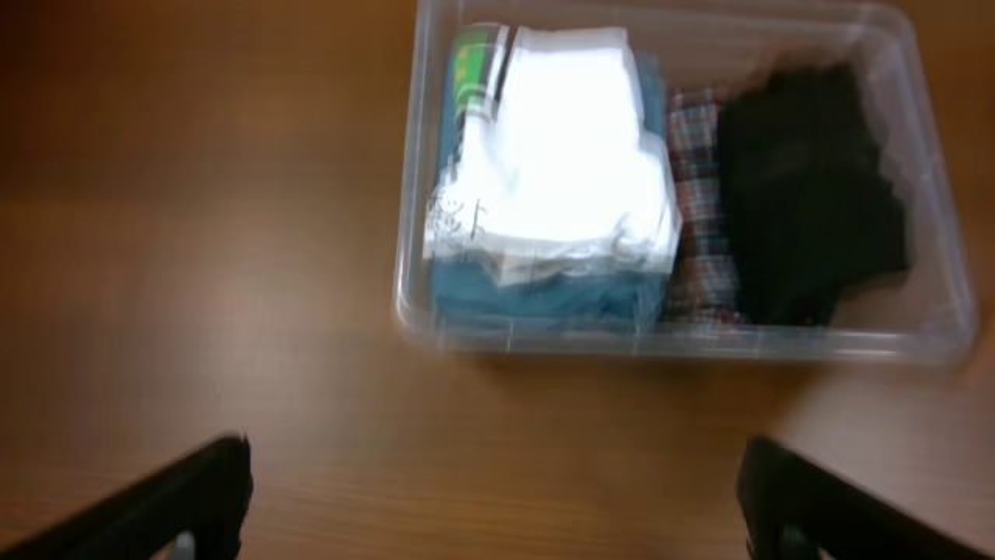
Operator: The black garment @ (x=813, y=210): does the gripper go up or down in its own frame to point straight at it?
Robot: Down
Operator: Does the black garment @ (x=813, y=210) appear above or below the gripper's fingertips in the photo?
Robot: Above
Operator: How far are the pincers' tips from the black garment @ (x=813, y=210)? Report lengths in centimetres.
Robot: ~33.5 centimetres
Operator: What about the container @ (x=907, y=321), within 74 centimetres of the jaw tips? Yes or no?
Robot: Yes
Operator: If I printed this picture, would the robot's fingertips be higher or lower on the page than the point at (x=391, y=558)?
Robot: Higher
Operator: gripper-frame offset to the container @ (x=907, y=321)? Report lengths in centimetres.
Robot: 29.9 centimetres right, 11.6 centimetres down, 24.7 centimetres forward
